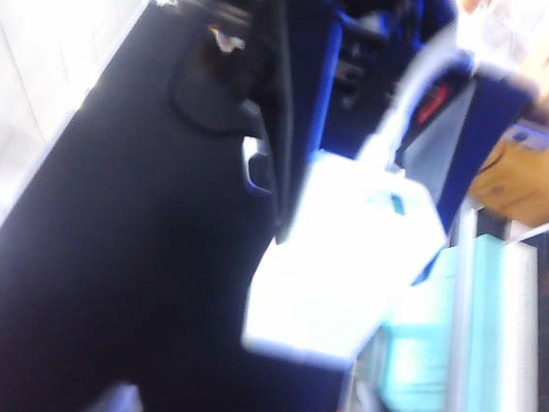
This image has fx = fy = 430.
As far as I can tell, point x=126, y=112 is 0.390 m from the camera.
The depth offset of point x=443, y=52 relative to point x=326, y=89 is 0.031 m.
Looking through the camera, point x=100, y=40 is about 2.398 m away.
The 3D distance between point x=443, y=52 and point x=100, y=40 comes to 2.581 m.
Comparing point x=90, y=10 with point x=489, y=409, the object at greater depth is point x=90, y=10.
The distance between the lens and point x=369, y=29 is 0.162 m.
